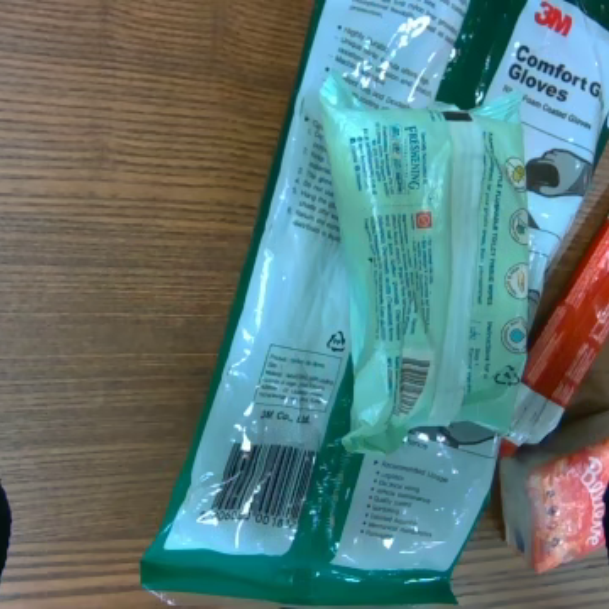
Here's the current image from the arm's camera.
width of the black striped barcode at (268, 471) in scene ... 3 centimeters.
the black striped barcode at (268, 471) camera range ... 21 centimeters.
